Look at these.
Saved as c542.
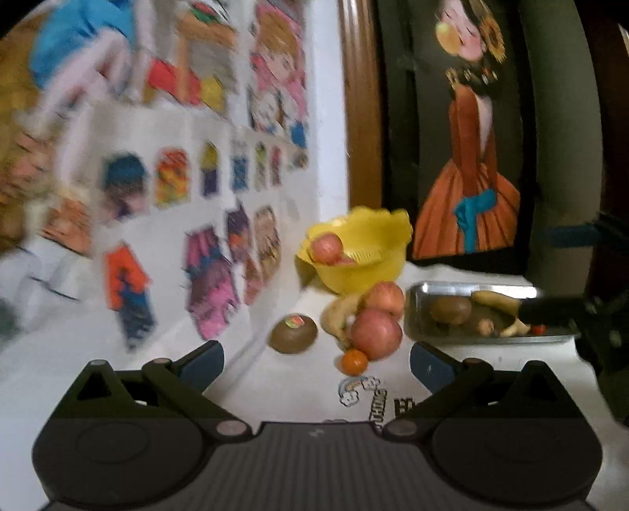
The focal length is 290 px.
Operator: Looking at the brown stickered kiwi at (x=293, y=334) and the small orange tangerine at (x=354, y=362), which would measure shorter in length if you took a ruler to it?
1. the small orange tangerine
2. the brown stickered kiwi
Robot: 1
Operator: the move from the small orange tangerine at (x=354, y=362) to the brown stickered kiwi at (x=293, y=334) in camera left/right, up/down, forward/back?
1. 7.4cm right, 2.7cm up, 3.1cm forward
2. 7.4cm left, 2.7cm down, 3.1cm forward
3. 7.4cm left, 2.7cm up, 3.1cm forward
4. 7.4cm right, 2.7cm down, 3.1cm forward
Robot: 3
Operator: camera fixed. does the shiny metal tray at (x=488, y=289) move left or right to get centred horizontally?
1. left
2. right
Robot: 1
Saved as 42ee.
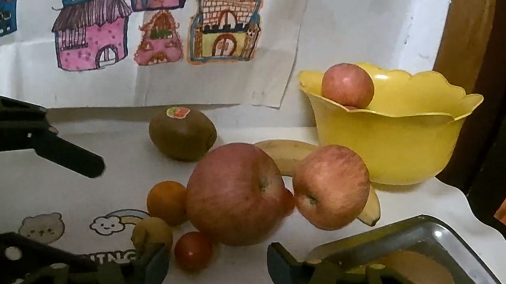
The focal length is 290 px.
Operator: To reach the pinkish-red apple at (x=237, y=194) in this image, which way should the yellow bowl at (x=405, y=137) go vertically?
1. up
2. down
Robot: 2
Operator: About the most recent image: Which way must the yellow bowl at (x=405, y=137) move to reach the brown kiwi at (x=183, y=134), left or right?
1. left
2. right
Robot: 1
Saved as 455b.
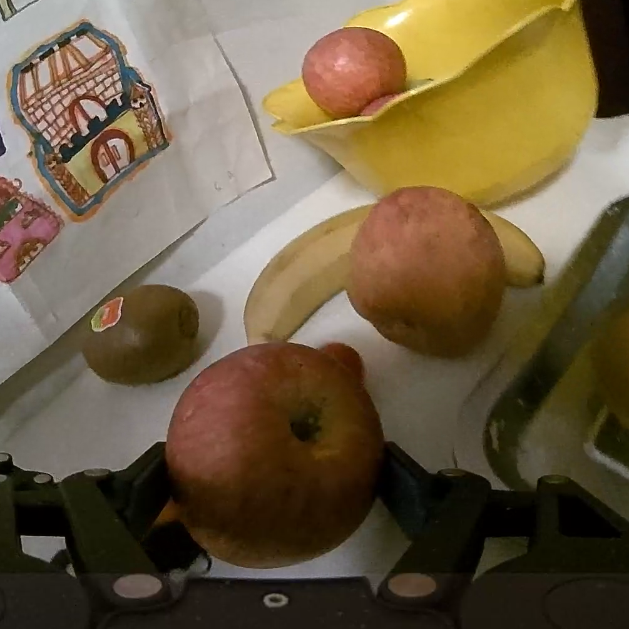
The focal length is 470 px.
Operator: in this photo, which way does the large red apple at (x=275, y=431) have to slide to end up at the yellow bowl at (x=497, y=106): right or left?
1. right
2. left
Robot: 1
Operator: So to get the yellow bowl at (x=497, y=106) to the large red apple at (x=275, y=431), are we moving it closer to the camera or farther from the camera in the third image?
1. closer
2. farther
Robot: 1
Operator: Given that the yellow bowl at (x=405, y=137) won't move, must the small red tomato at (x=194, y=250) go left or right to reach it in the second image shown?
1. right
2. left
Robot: 1
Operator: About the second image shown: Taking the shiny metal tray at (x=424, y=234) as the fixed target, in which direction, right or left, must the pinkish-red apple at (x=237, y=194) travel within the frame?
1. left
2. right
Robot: 2
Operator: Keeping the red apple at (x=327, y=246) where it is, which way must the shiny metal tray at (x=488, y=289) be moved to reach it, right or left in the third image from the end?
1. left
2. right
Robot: 1
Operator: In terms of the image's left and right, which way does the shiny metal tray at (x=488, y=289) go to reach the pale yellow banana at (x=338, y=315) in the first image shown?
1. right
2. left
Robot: 2
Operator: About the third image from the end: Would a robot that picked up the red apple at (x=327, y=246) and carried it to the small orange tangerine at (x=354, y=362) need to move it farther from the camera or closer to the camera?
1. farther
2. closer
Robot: 2
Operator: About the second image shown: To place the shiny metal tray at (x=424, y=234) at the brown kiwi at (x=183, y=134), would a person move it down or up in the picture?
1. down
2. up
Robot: 2
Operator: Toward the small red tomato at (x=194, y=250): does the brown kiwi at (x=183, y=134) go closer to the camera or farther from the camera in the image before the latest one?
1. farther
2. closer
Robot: 2
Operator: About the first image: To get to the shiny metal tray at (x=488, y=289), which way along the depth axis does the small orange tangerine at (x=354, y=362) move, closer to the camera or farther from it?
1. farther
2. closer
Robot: 1
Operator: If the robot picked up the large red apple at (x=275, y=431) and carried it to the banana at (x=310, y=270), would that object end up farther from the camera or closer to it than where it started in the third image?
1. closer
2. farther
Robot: 2
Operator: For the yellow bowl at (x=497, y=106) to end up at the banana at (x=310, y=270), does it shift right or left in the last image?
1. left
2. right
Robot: 1
